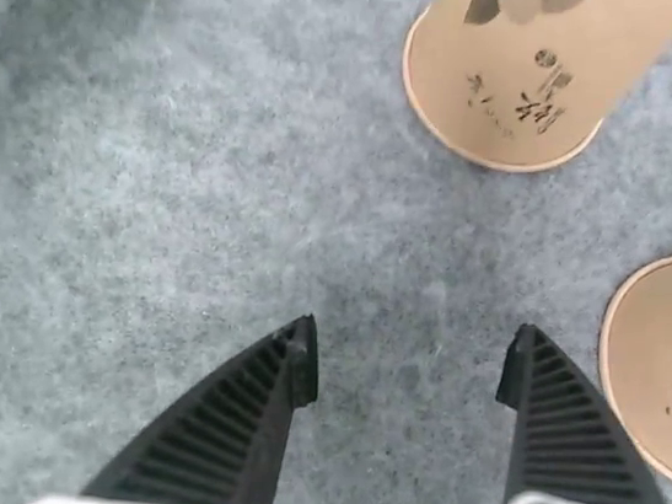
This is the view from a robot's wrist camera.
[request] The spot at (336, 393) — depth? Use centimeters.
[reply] 16.3 centimetres
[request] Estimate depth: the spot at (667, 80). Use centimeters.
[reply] 20.3 centimetres
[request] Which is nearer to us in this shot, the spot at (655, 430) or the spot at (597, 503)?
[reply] the spot at (597, 503)
